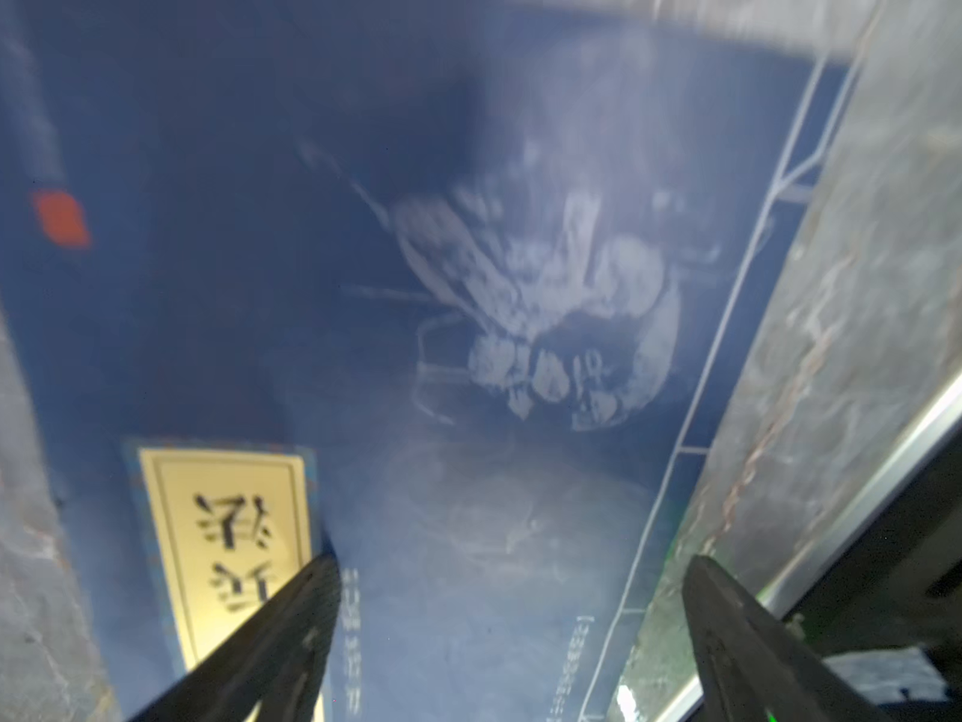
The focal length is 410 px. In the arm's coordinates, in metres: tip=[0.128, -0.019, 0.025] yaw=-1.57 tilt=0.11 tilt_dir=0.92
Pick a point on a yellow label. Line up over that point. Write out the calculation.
Yellow label: at (229, 500)
Going straight down, the gripper lands at: (510, 527)
Gap right in the image: about -0.071 m
Gap up in the image: about 0.010 m
Image right, in the arm's axes = (cos(yaw), sin(yaw)) = (cos(-1.57), sin(-1.57)) = (0.001, -1.000)
Image up, in the arm's axes = (-sin(yaw), cos(yaw)) = (1.000, 0.001)
Move = gap right * image right + gap up * image up = -0.071 * (0.001, -1.000) + 0.010 * (1.000, 0.001) = (0.010, 0.071) m
Goal = tip + move = (0.128, -0.019) + (0.010, 0.071) = (0.138, 0.052) m
Length of the move = sqrt(0.010^2 + 0.071^2) = 0.072 m
Lined up to begin with (within 0.02 m)? 0.072 >= 0.02, so no
